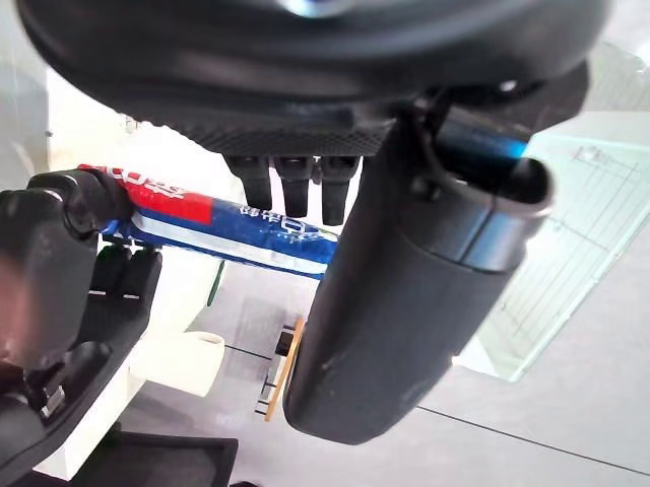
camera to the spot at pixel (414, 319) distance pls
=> 2.4 in.
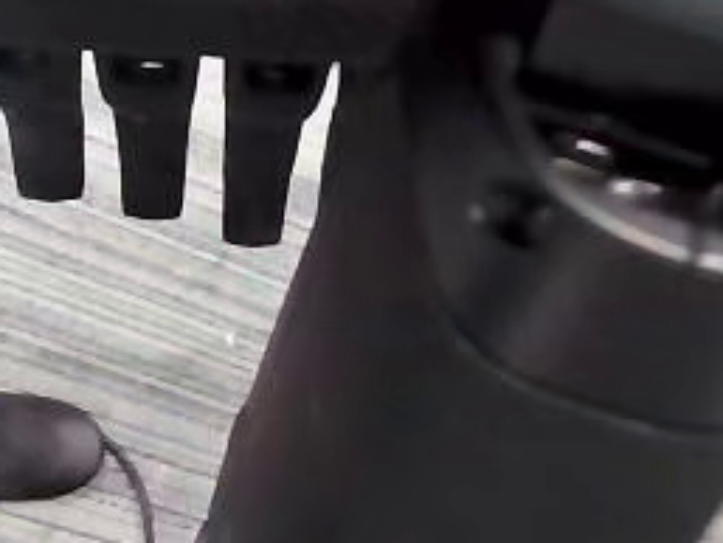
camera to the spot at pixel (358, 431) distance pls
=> 2.9 in.
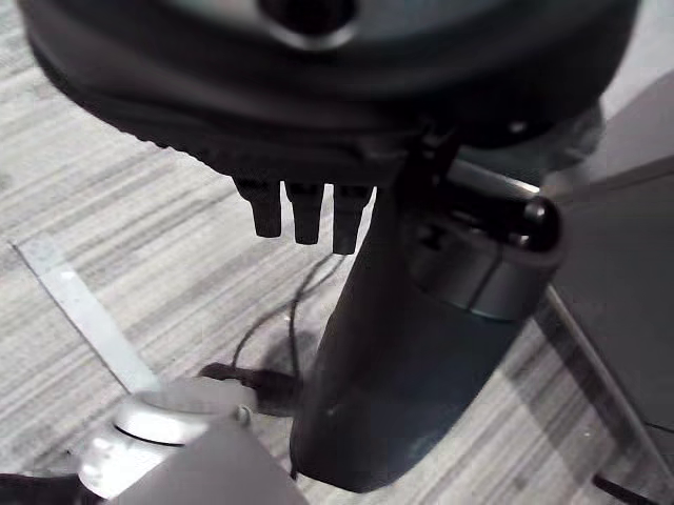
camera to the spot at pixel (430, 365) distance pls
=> 2.6 in.
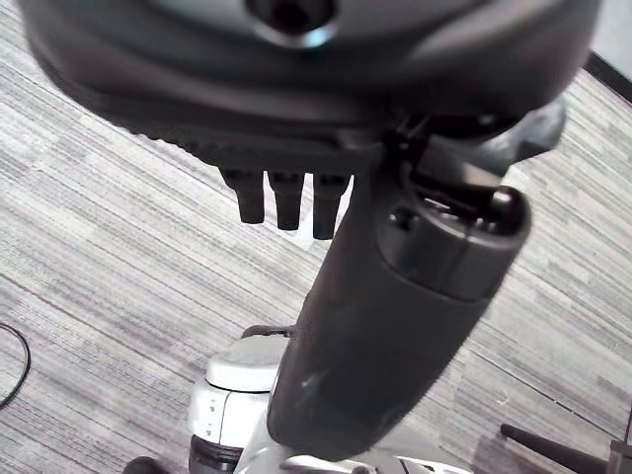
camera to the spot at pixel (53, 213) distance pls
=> 22.2 in.
